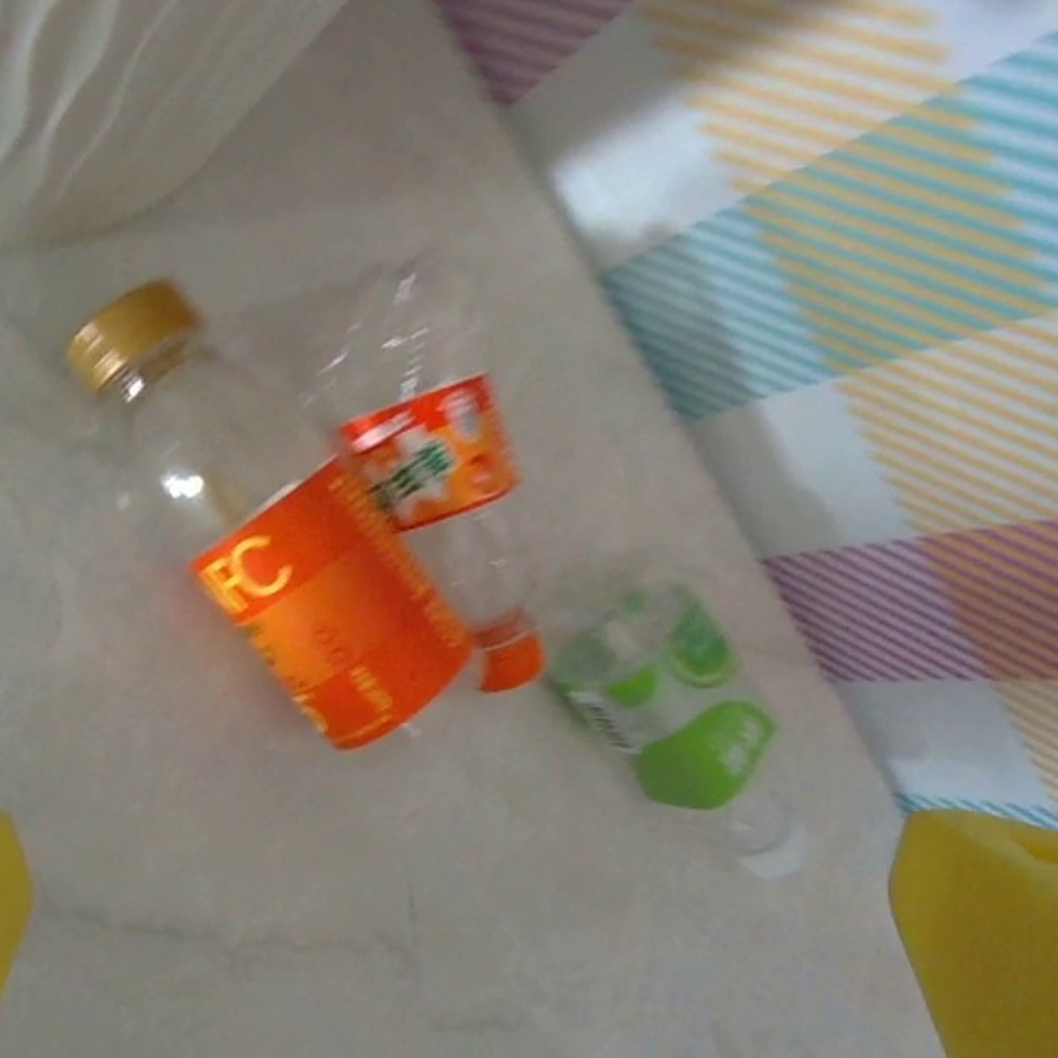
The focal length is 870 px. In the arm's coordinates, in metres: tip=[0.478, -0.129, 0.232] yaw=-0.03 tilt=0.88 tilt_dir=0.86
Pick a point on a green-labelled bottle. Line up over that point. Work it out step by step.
Green-labelled bottle: at (673, 702)
Spot straight below the gripper: (32, 757)
Offset right in the picture ≈ 0.211 m
Offset up in the picture ≈ 0.014 m
Picture right, in the arm's axes = (cos(yaw), sin(yaw)) = (cos(-0.03), sin(-0.03)) = (1.000, -0.030)
Picture up, in the arm's axes = (-sin(yaw), cos(yaw)) = (0.030, 1.000)
Move = offset right * picture right + offset up * picture up = 0.211 * (1.000, -0.030) + 0.014 * (0.030, 1.000) = (0.211, 0.008) m
Goal = tip + move = (0.478, -0.129) + (0.211, 0.008) = (0.689, -0.121) m
Distance to move = sqrt(0.211^2 + 0.008^2) = 0.211 m
Lined up before moving (within 0.02 m)? 0.211 >= 0.02, so no
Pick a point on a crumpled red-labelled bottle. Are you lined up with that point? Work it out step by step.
Crumpled red-labelled bottle: at (430, 463)
Spot straight below the gripper: (32, 757)
Offset right in the picture ≈ 0.103 m
Offset up in the picture ≈ 0.092 m
Picture right, in the arm's axes = (cos(yaw), sin(yaw)) = (cos(-0.03), sin(-0.03)) = (1.000, -0.030)
Picture up, in the arm's axes = (-sin(yaw), cos(yaw)) = (0.030, 1.000)
Move = offset right * picture right + offset up * picture up = 0.103 * (1.000, -0.030) + 0.092 * (0.030, 1.000) = (0.106, 0.089) m
Goal = tip + move = (0.478, -0.129) + (0.106, 0.089) = (0.584, -0.040) m
Distance to move = sqrt(0.106^2 + 0.089^2) = 0.138 m
Lined up (within 0.02 m)? 0.138 >= 0.02, so no
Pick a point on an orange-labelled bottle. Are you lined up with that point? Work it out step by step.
Orange-labelled bottle: at (327, 629)
Spot straight below the gripper: (32, 757)
Offset right in the picture ≈ 0.065 m
Offset up in the picture ≈ 0.036 m
Picture right, in the arm's axes = (cos(yaw), sin(yaw)) = (cos(-0.03), sin(-0.03)) = (1.000, -0.030)
Picture up, in the arm's axes = (-sin(yaw), cos(yaw)) = (0.030, 1.000)
Move = offset right * picture right + offset up * picture up = 0.065 * (1.000, -0.030) + 0.036 * (0.030, 1.000) = (0.066, 0.034) m
Goal = tip + move = (0.478, -0.129) + (0.066, 0.034) = (0.544, -0.095) m
Distance to move = sqrt(0.066^2 + 0.034^2) = 0.074 m
Lined up (within 0.02 m)? 0.074 >= 0.02, so no
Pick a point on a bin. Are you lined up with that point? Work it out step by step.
Bin: at (1, 111)
Spot straight below the gripper: (32, 757)
Offset right in the picture ≈ -0.036 m
Offset up in the picture ≈ 0.144 m
Picture right, in the arm's axes = (cos(yaw), sin(yaw)) = (cos(-0.03), sin(-0.03)) = (1.000, -0.030)
Picture up, in the arm's axes = (-sin(yaw), cos(yaw)) = (0.030, 1.000)
Move = offset right * picture right + offset up * picture up = -0.036 * (1.000, -0.030) + 0.144 * (0.030, 1.000) = (-0.032, 0.145) m
Goal = tip + move = (0.478, -0.129) + (-0.032, 0.145) = (0.446, 0.016) m
Distance to move = sqrt((-0.032)^2 + 0.145^2) = 0.148 m
Lined up (within 0.02 m)? 0.148 >= 0.02, so no
